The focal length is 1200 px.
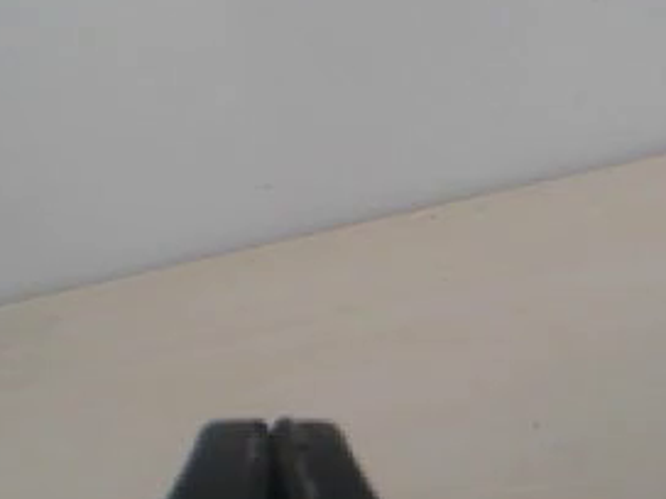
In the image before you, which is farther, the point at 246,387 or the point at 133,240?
the point at 133,240

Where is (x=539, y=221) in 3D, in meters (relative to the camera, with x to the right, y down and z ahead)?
(0.109, -0.015, 0.642)

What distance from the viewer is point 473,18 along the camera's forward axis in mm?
642

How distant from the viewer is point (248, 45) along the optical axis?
635 millimetres

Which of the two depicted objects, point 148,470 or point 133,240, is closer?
point 148,470

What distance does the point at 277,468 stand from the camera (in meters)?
0.104

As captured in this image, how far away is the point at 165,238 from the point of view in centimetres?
69.1

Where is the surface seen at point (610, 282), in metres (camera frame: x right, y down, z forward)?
(0.129, 0.015, 0.572)

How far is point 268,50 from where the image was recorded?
63.8 cm

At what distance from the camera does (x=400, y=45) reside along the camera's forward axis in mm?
645

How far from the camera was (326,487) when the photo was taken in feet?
0.331

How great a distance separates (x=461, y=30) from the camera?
644 millimetres

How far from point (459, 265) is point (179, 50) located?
185 mm

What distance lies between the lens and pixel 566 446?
47.4 centimetres

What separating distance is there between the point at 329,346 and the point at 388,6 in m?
0.186

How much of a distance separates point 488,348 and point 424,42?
18.5 cm

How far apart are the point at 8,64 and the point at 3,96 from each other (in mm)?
19

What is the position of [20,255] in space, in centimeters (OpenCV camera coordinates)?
(-18.0, 0.4, 68.7)

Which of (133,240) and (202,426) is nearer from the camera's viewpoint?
(202,426)

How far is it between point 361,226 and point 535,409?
21.4cm

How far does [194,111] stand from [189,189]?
4.9 centimetres
